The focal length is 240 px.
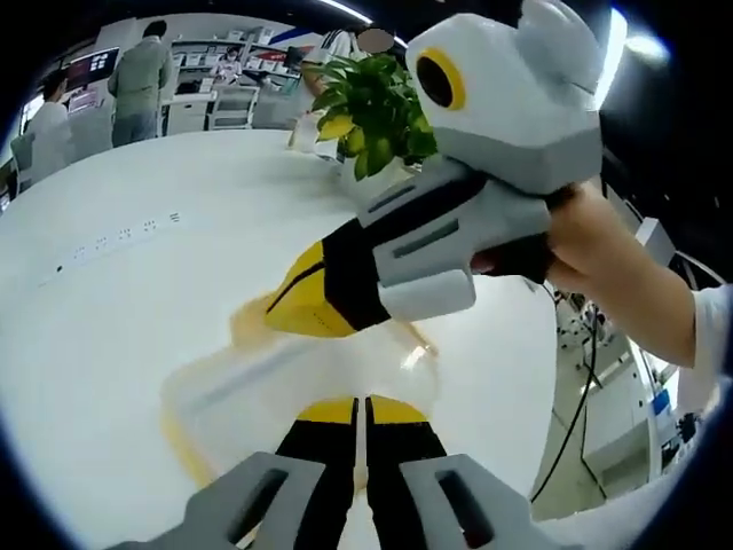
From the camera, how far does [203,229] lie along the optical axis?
0.899ft

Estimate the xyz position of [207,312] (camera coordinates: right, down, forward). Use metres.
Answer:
(-0.151, 0.028, 0.201)

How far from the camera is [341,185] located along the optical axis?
533 mm

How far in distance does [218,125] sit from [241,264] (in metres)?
2.727

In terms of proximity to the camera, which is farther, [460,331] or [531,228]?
[460,331]

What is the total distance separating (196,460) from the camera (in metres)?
0.109

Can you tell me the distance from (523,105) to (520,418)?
0.351 meters

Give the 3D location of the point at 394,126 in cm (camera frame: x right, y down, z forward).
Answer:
(5.5, -26.8, 34.9)

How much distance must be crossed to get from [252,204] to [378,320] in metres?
0.355

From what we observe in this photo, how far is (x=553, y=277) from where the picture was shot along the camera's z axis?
0.328ft

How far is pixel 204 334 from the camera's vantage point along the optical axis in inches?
7.28

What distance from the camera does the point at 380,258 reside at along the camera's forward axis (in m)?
0.085

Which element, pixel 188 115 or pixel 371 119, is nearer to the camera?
pixel 371 119

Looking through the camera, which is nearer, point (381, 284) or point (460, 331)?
point (381, 284)

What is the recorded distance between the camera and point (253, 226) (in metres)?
0.317

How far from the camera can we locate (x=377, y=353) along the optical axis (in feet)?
0.810

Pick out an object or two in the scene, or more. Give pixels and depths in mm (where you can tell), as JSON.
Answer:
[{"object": "clear plastic food container", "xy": [300, 383]}, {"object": "white table", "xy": [115, 287]}, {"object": "potted plant", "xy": [372, 109], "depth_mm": 329}]

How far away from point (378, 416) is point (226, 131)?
945 mm
